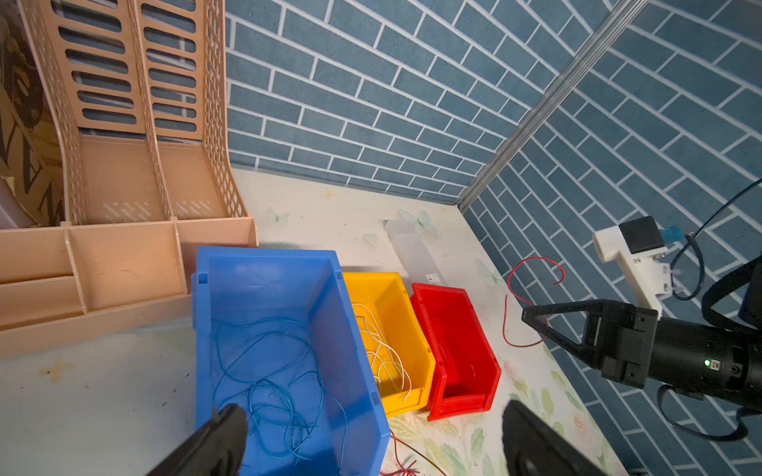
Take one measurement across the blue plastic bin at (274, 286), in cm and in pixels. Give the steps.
Actual span ≈ 14.9 cm
Edges: (197, 363), (367, 359)
Span in the image = sqrt((367 - 197)^2 + (363 - 359)^2) = 170 px
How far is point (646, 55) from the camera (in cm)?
52.2
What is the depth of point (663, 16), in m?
0.503
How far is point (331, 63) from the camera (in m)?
0.458
